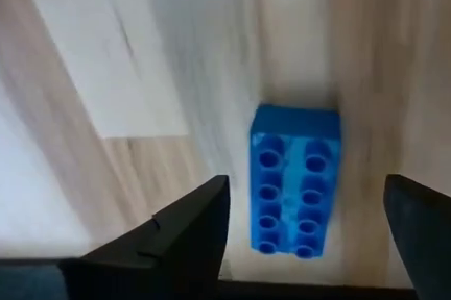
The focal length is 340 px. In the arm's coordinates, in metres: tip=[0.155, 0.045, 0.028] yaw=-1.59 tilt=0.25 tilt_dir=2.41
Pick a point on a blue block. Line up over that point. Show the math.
Blue block: at (294, 134)
Where the gripper would land: (309, 170)
Offset right in the image ≈ -0.006 m
Offset up in the image ≈ 0.013 m
Image right, in the arm's axes = (cos(yaw), sin(yaw)) = (cos(-1.59), sin(-1.59)) = (-0.019, -1.000)
Image up, in the arm's axes = (-sin(yaw), cos(yaw)) = (1.000, -0.019)
Move = offset right × image right + offset up × image up = -0.006 × (-0.019, -1.000) + 0.013 × (1.000, -0.019) = (0.013, 0.006) m
Goal = tip + move = (0.155, 0.045) + (0.013, 0.006) = (0.168, 0.051) m
Length of the move = √(0.013² + 0.006²) = 0.014 m
Lined up to begin with (within 0.02 m)? 0.014 < 0.02, so yes
